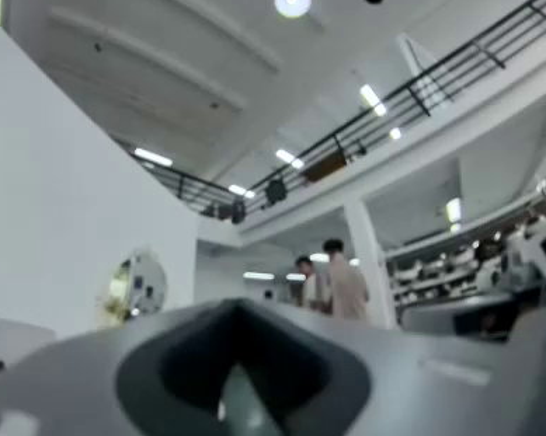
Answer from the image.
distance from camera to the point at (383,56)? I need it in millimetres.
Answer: 4394 mm
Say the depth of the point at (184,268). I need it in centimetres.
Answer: 170.9 cm
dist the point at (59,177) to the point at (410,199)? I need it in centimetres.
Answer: 482.0 cm
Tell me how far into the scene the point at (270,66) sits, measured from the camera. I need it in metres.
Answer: 4.544 m
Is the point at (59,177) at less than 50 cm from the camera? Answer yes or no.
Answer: No
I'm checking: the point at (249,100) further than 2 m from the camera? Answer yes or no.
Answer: Yes
